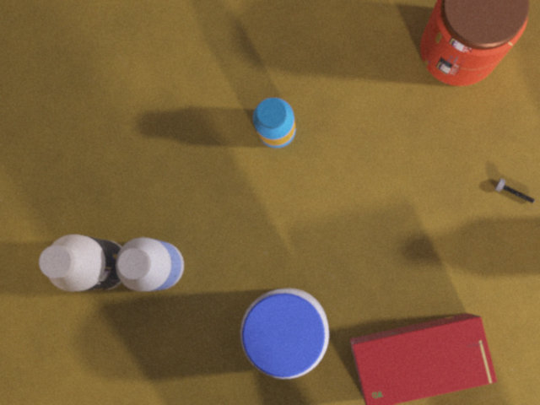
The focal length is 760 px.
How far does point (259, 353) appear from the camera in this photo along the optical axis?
2.399ft

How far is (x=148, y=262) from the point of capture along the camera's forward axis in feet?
2.431

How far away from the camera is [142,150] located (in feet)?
2.890

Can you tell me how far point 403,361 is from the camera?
0.766m

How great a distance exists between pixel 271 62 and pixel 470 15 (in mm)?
245

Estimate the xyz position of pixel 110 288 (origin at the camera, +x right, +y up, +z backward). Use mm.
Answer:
(-179, -96, -851)

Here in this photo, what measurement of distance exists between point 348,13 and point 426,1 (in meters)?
0.090

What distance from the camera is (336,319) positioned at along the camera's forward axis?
33.36 inches

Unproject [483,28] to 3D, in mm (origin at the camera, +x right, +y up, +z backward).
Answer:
(203, 166, -724)

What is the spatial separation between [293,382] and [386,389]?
0.121m

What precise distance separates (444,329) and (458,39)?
0.940 ft

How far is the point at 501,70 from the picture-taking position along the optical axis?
0.863 meters

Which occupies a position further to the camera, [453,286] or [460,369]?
[453,286]

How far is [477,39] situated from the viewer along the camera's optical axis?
0.724 metres

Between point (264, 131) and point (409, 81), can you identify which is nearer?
point (264, 131)

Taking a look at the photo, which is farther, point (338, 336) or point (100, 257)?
point (338, 336)

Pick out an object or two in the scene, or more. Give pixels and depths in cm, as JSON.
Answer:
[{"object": "jar", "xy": [284, 333], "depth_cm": 73.2}, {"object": "bottle", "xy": [148, 265], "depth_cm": 74.5}, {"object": "bolt", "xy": [512, 191], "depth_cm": 84.0}]

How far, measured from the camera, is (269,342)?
73.2 centimetres
